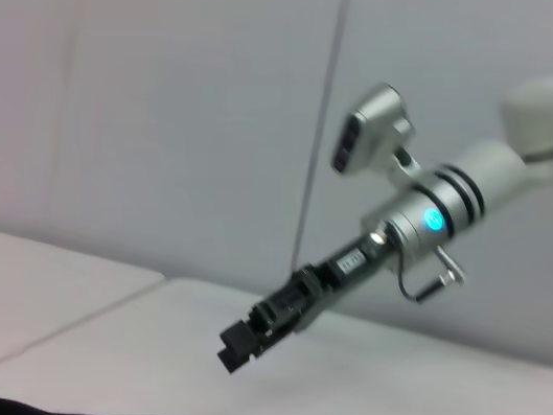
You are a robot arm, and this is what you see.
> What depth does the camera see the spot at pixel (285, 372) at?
around 623 mm
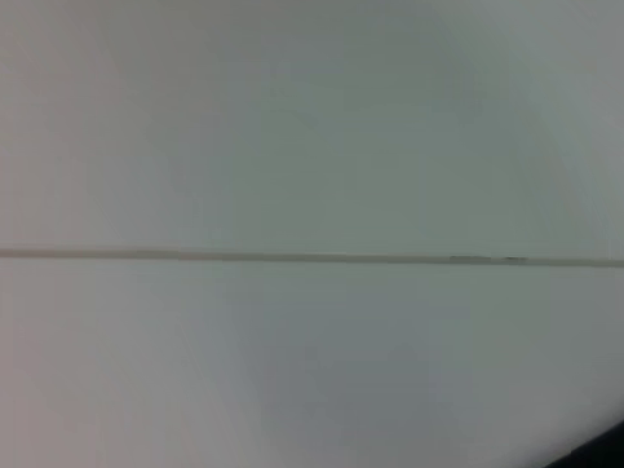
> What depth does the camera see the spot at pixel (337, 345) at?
around 282 mm
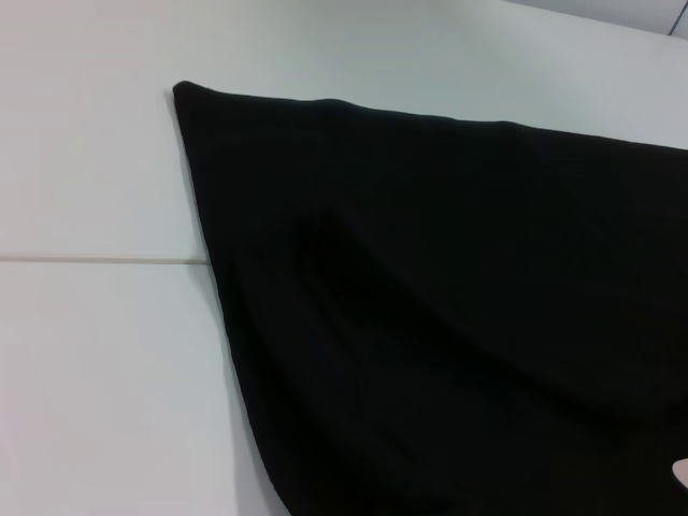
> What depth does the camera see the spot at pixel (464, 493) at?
around 252 mm
